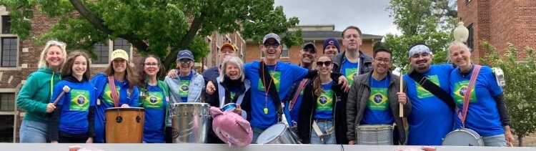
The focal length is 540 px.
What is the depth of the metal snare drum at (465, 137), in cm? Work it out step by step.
Endpoints: (442, 142), (483, 142)
Real size ≈ 37.8 cm
Apparent size = 483 − 442 = 41 px
Depth = focal length × real size / apparent size = 540 × 37.8 / 41 = 497.9 cm
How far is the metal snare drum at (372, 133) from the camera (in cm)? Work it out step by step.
Endpoints: (356, 134), (392, 135)
Real size ≈ 34.7 cm
Apparent size = √((392 − 356)² + (135 − 134)²) = 36 px
Depth = focal length × real size / apparent size = 540 × 34.7 / 36 = 520.5 cm
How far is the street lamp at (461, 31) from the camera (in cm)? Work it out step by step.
Endpoints: (461, 21), (461, 41)
Real size ≈ 37.3 cm
Apparent size = 41 − 21 = 20 px
Depth = focal length × real size / apparent size = 540 × 37.3 / 20 = 1007.1 cm
